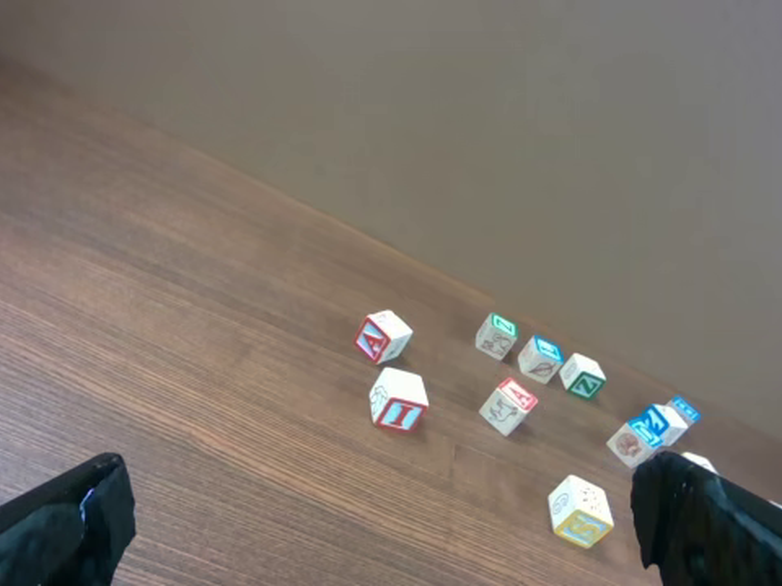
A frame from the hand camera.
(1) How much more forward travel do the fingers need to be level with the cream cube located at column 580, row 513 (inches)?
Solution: ~7.0 in
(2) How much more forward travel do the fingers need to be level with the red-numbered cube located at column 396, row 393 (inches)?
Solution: ~8.6 in
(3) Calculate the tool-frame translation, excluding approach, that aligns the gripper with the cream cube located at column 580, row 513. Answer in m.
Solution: 0.124 m right and 0.209 m down
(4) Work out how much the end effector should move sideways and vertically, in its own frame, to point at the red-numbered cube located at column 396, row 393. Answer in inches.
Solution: 0.1 in right and 5.7 in down
